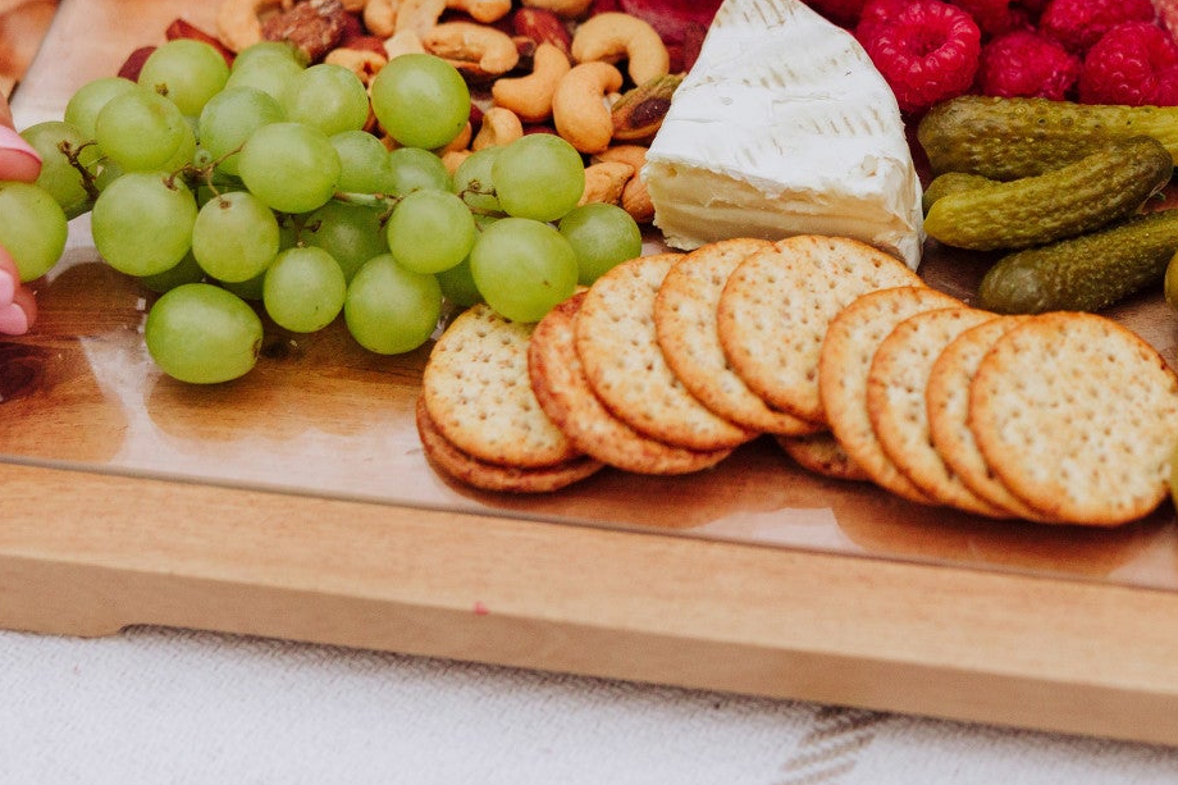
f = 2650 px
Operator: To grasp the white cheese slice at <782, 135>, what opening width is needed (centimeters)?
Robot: Something like 5.6 centimeters.
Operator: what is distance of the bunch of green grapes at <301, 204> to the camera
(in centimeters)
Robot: Around 52.7 centimeters.
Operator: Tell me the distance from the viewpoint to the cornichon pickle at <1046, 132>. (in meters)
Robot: Around 0.550 meters.
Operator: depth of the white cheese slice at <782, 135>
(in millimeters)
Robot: Roughly 539 millimeters.
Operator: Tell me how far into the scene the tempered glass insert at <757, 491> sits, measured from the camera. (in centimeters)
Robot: I'd say 51.5 centimeters.
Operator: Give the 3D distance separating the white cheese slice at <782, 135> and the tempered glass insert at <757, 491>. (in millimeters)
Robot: It comes to 73 millimeters.
